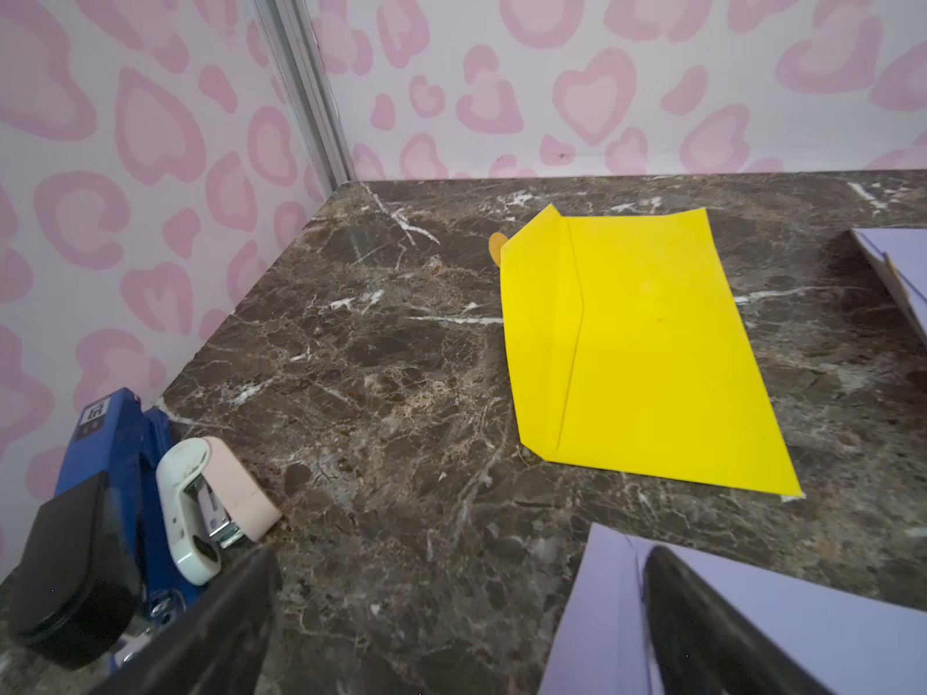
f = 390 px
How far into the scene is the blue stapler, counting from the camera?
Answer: 7.8 in.
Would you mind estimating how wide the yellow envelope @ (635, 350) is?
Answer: 5.6 in.
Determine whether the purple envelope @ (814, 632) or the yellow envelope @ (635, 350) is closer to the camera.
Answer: The purple envelope.
